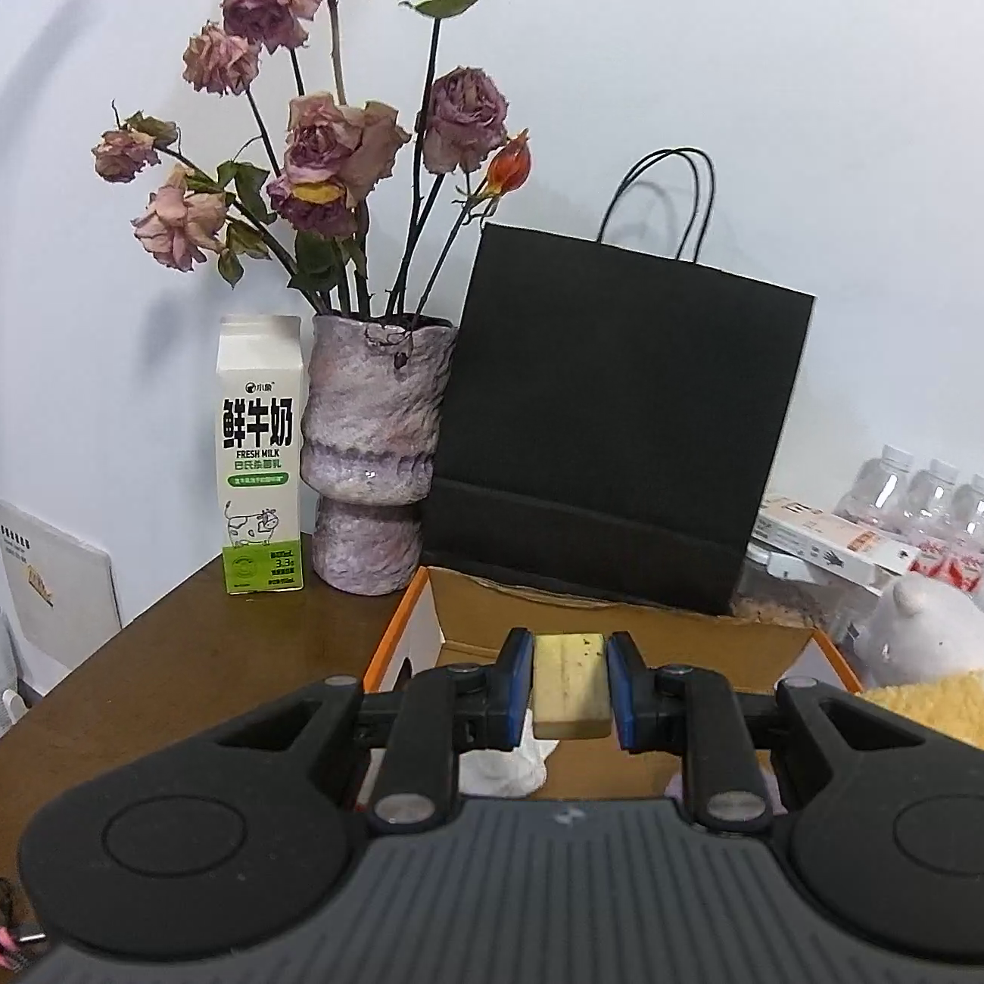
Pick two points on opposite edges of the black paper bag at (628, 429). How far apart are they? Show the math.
True span ~ 25.2 cm
Edges: (446, 390), (773, 461)
Apparent span = sqrt((773 - 446)**2 + (461 - 390)**2) = 335 px
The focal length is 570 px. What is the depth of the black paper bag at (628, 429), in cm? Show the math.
Depth = focal length * true span / apparent span = 570 * 25.2 / 335 = 42.9 cm
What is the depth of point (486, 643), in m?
0.439
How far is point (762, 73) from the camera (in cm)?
39.9
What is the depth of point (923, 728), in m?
0.072
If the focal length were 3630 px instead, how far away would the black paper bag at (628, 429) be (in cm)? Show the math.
Depth = focal length * true span / apparent span = 3630 * 25.2 / 335 = 273.1 cm
